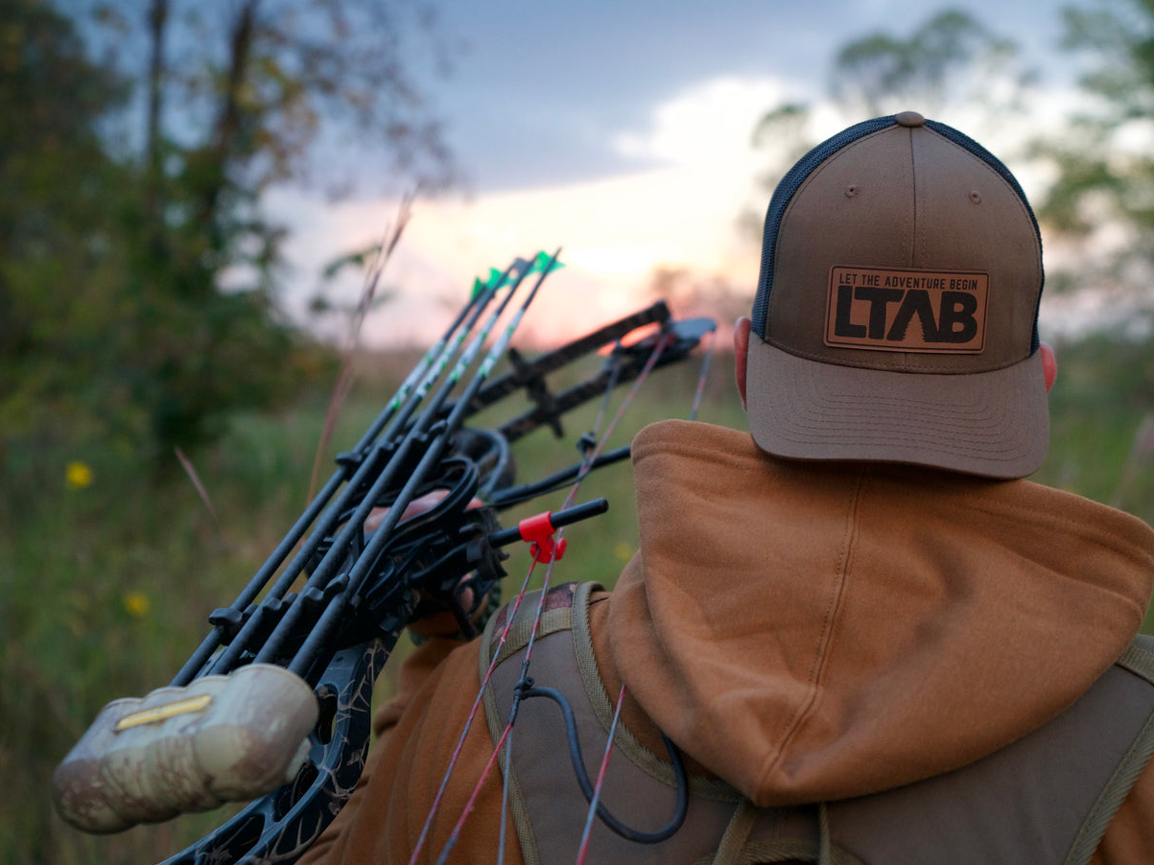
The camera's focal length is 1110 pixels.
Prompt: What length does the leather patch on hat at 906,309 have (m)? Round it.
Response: 0.10m

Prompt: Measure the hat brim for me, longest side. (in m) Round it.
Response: 0.18m

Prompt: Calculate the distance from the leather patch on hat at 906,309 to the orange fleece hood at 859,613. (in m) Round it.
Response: 0.19m

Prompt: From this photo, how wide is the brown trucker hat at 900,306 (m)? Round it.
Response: 0.17m

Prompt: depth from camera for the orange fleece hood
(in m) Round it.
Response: 0.61m

